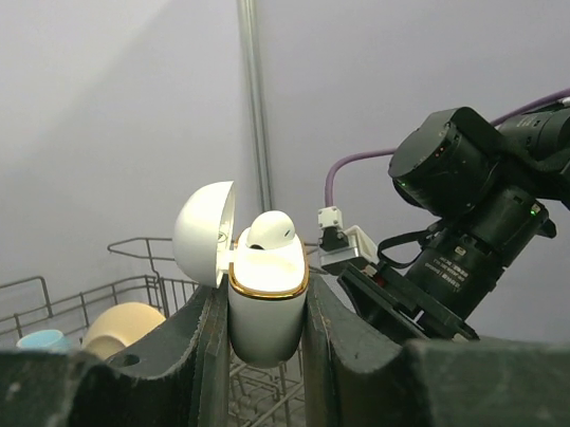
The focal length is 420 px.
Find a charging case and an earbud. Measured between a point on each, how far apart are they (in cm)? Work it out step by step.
Charging case: at (268, 278), depth ≈ 11.4 cm
Earbud: at (272, 228), depth ≈ 13.1 cm
Difference across the image ≈ 1.4 cm
Depth difference = 13.1 - 11.4 = 1.7 cm
Straight-line distance = sqrt(difference across the image^2 + depth difference^2) = sqrt(1.4^2 + 1.7^2) = 2.2 cm
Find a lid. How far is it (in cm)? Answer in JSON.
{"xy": [204, 225], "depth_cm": 10.7}
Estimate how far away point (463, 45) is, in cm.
72.3
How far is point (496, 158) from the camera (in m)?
0.294
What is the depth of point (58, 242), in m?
0.695
